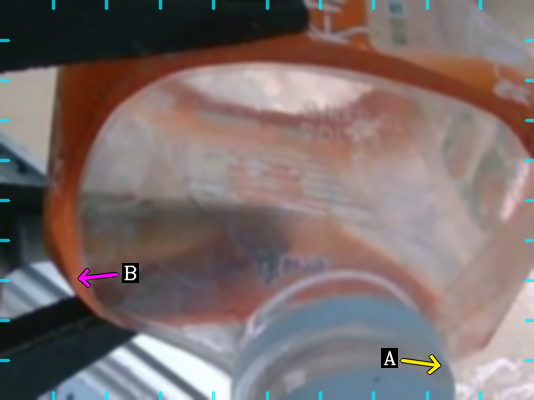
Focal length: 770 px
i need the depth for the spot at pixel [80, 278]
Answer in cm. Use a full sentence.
The spot at pixel [80, 278] is at a depth of 14.1 centimetres.
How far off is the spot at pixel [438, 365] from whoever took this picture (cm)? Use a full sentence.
The range from the camera to the spot at pixel [438, 365] is 9.7 centimetres.
